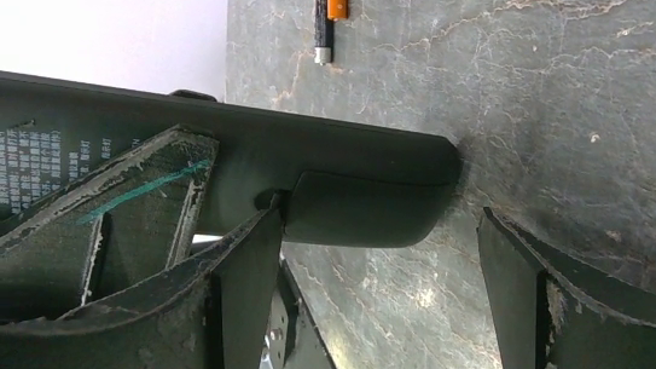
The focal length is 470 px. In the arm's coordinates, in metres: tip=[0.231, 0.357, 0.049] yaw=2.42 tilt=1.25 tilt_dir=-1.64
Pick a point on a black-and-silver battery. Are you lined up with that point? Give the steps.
Black-and-silver battery: pixel (323, 27)
Spot straight below the gripper: (479, 209)
Error right in the picture ≈ -0.126 m
Error up in the picture ≈ 0.093 m
Picture right, in the arm's axes = (cos(yaw), sin(yaw)) = (cos(2.42), sin(2.42)) = (-0.751, 0.661)
Picture up, in the arm's axes = (-sin(yaw), cos(yaw)) = (-0.661, -0.751)
Move = error right × picture right + error up × picture up = -0.126 × (-0.751, 0.661) + 0.093 × (-0.661, -0.751) = (0.033, -0.153) m
Goal = tip + move = (0.231, 0.357) + (0.033, -0.153) = (0.264, 0.204) m
Distance to move = √(0.033² + (-0.153)²) = 0.157 m
Lined up (within 0.02 m)? 0.157 ≥ 0.02, so no
